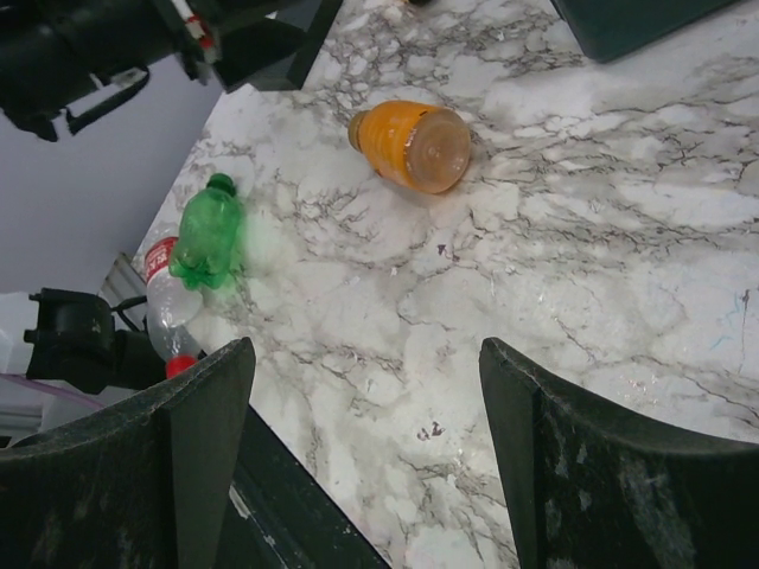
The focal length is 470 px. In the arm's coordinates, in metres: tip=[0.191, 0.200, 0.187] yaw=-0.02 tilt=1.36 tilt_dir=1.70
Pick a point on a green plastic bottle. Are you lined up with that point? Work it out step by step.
Green plastic bottle: pixel (211, 218)
Going straight down, the gripper lands at: (547, 419)
Error right in the picture: about -0.310 m
Error up in the picture: about 0.241 m
Picture right, in the arm's axes = (cos(yaw), sin(yaw)) = (cos(-0.02), sin(-0.02)) = (1.000, -0.020)
Picture up, in the arm's axes = (-sin(yaw), cos(yaw)) = (0.020, 1.000)
Move = error right * picture right + error up * picture up = -0.310 * (1.000, -0.020) + 0.241 * (0.020, 1.000) = (-0.305, 0.247) m
Goal = tip + move = (0.191, 0.200) + (-0.305, 0.247) = (-0.114, 0.447) m
Distance to move = sqrt((-0.305)^2 + 0.247^2) = 0.392 m
Lined up (within 0.02 m)? 0.392 >= 0.02, so no
